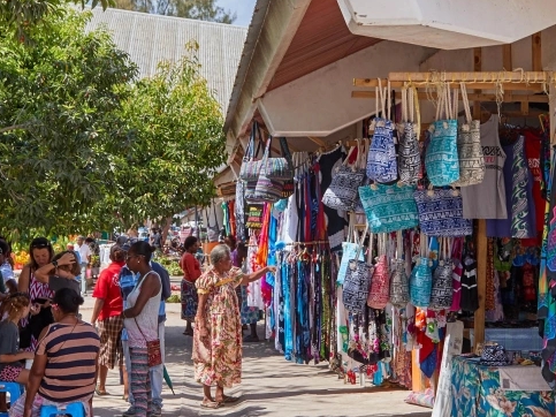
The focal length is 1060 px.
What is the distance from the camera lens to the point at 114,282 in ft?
37.1

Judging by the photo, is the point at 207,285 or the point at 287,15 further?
the point at 207,285

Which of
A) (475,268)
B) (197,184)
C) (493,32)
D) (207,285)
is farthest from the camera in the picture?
(197,184)

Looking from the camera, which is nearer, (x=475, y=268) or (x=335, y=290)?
(x=475, y=268)

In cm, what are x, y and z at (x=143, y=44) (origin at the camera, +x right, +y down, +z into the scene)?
(-536, -654, 4171)

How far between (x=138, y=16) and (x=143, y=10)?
19.2 feet

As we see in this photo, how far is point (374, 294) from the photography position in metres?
9.74

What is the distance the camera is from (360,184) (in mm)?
9151

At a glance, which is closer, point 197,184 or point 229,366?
point 229,366

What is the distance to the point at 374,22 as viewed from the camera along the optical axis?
578 cm

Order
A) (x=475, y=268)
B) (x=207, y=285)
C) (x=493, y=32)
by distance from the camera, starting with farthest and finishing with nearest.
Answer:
(x=207, y=285), (x=475, y=268), (x=493, y=32)

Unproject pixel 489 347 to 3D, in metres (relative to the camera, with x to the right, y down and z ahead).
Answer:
(1.48, 0.97, 7.53)

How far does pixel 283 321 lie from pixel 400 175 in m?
8.11

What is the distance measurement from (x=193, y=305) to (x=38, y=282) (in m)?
7.31

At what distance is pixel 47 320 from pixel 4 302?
1201 mm

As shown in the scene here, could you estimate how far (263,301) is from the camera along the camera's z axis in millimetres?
16436

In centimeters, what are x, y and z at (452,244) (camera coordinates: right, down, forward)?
(143, 29, 876)

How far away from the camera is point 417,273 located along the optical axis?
8933 mm

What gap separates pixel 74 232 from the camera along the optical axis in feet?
43.4

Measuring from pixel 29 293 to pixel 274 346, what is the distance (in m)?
7.62

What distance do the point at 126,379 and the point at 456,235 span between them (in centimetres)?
510

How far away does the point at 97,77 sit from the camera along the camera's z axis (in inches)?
517

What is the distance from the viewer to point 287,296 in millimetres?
14261
